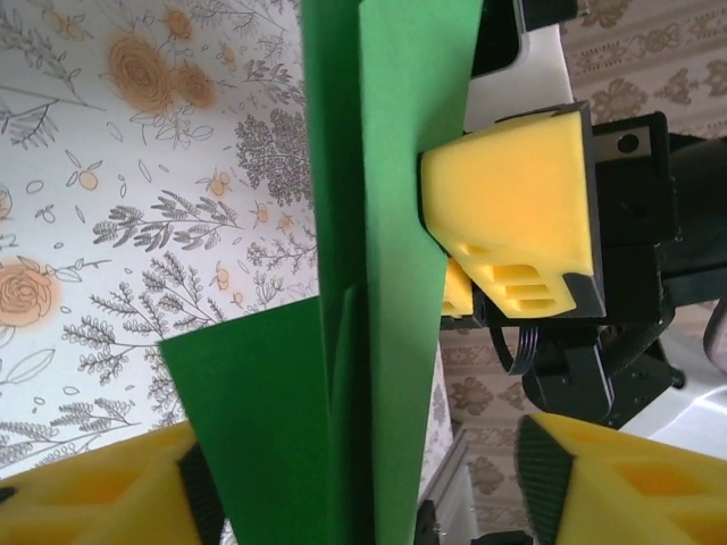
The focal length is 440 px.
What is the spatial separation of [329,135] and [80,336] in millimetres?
200

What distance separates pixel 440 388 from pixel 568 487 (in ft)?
2.04

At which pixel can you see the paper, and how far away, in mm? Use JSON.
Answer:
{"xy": [386, 226], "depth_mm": 70}

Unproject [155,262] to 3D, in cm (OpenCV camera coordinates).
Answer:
(-12.0, -0.6, 24.8)

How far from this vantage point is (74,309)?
20.6cm

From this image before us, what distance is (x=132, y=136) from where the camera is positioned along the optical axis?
245 mm

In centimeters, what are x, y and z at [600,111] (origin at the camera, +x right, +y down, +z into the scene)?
(33.0, -22.8, 62.1)

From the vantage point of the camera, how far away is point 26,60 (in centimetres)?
20.0

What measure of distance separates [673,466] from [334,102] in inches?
3.01

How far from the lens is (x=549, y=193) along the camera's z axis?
83 mm

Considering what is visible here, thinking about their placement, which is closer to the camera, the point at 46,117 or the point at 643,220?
the point at 643,220

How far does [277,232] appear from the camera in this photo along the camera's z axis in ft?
1.17

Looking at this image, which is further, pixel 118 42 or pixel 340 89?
pixel 118 42

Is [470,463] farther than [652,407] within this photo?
Yes

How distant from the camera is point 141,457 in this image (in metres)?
0.07

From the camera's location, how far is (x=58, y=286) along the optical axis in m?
0.20

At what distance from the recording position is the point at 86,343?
0.21 meters

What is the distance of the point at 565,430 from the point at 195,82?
30.4cm
